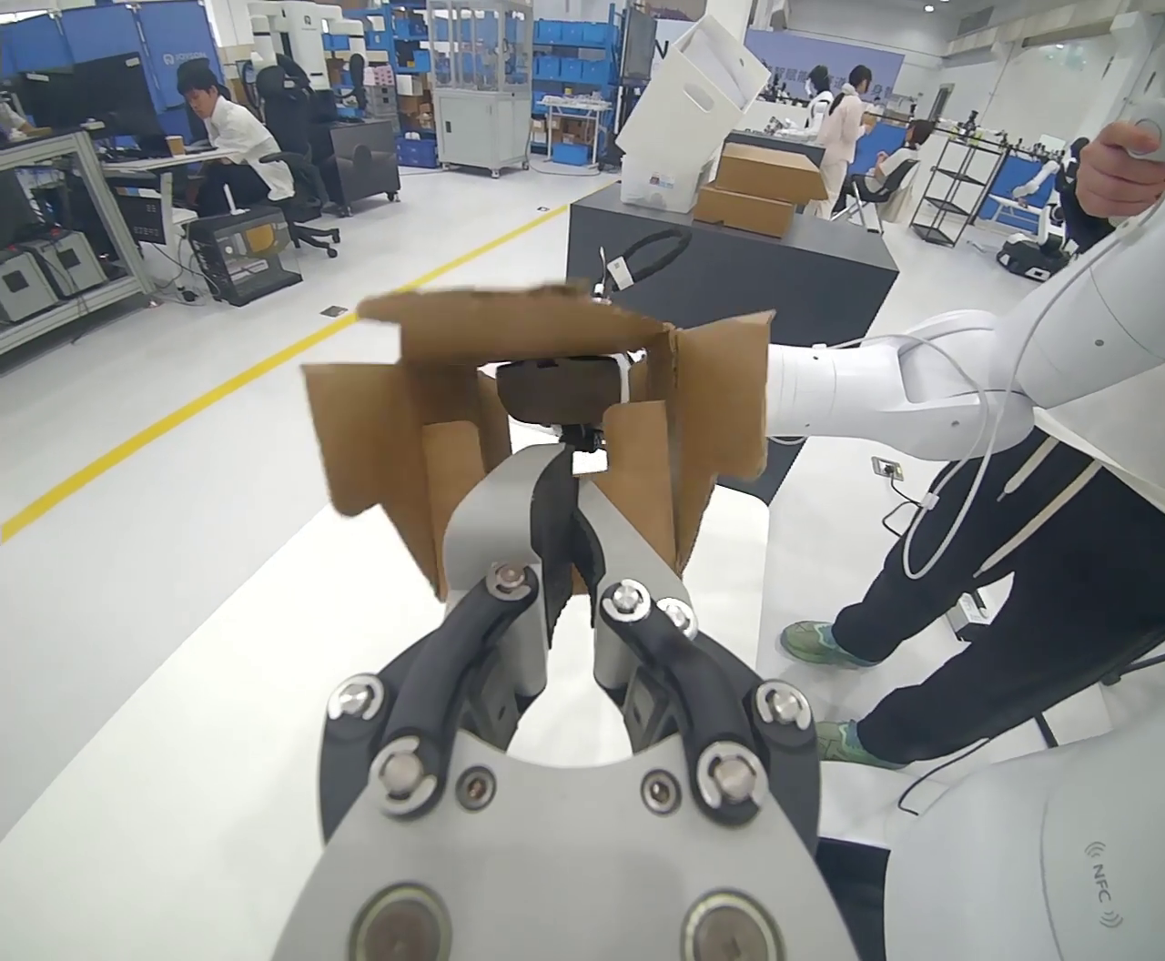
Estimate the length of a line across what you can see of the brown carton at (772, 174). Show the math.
Actual size ≈ 22.7 cm
Edge pixels: (719, 162), (824, 186)
Size in the image = √((824 − 719)² + (186 − 162)²) = 108 px
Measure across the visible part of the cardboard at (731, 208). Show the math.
Actual size ≈ 21.2 cm
Edge pixels: (697, 200), (790, 223)
Size in the image = √((790 − 697)² + (223 − 200)²) = 96 px
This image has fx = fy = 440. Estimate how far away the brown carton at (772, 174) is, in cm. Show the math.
Distance from the camera = focal length × actual size ÷ size in the image = 440 × 22.7 ÷ 108 = 92.5 cm
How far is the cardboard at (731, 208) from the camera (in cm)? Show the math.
Distance from the camera = focal length × actual size ÷ size in the image = 440 × 21.2 ÷ 96 = 97.2 cm
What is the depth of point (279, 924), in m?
0.307
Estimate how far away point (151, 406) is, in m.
1.752
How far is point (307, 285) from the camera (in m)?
2.677
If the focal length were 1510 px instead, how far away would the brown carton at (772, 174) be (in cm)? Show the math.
Distance from the camera = focal length × actual size ÷ size in the image = 1510 × 22.7 ÷ 108 = 317.4 cm
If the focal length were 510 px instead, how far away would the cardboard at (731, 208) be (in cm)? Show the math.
Distance from the camera = focal length × actual size ÷ size in the image = 510 × 21.2 ÷ 96 = 112.6 cm
